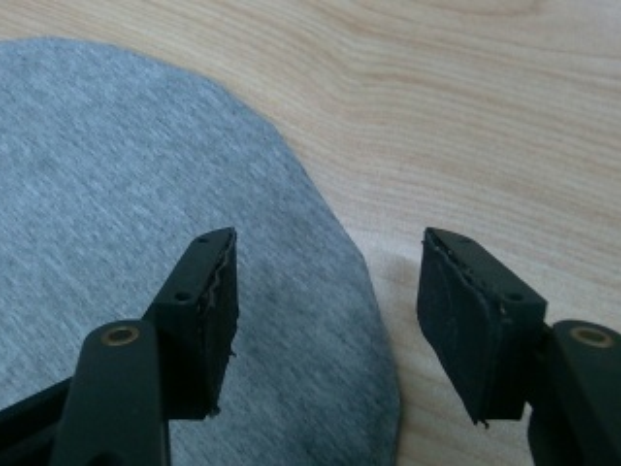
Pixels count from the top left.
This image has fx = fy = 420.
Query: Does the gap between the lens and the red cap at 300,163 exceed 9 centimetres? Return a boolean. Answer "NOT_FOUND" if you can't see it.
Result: NOT_FOUND
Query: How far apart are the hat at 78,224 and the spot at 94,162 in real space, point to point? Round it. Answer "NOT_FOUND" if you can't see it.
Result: Close to 2 centimetres.
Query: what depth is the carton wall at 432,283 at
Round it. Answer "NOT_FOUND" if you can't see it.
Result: NOT_FOUND
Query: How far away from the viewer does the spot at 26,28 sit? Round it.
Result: Around 15 centimetres.
